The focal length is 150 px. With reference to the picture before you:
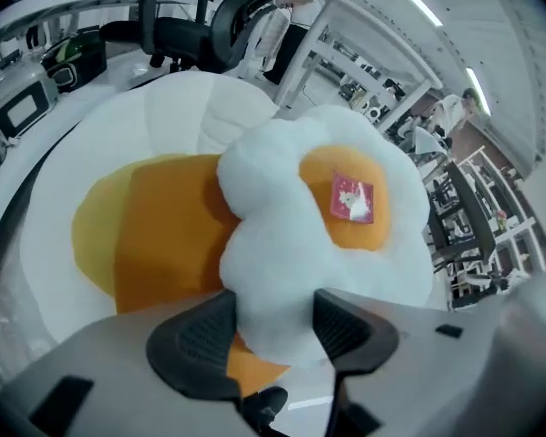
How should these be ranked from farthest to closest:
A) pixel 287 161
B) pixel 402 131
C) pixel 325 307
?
pixel 402 131 > pixel 287 161 > pixel 325 307

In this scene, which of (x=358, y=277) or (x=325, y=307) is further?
(x=358, y=277)

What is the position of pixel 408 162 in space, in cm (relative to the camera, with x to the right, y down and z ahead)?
(19.5, -7.9, 16.6)

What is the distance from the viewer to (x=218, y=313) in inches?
2.79

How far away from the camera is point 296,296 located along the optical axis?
0.295 ft

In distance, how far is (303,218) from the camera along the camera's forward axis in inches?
4.12

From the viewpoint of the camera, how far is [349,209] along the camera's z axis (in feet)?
0.406

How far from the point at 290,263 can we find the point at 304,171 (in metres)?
0.099

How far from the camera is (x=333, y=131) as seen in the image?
7.03 inches

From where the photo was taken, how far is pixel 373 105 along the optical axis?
2719 mm

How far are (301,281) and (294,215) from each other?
4.4 centimetres

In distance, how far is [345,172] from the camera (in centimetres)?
15.0

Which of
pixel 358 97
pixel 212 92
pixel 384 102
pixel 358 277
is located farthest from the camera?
pixel 358 97

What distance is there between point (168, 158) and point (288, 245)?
1.367 feet

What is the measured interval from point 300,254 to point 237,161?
9.6cm

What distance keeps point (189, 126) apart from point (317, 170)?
1.477 feet

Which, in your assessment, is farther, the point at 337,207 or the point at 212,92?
the point at 212,92

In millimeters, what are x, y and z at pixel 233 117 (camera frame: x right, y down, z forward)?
(-130, -331, 431)

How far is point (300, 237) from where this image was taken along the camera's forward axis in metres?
0.100

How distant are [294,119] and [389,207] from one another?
1.322m

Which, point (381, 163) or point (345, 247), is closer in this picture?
point (345, 247)

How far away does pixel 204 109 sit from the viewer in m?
0.405

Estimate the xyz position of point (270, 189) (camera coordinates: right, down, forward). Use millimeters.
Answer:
(-2, -22, 115)
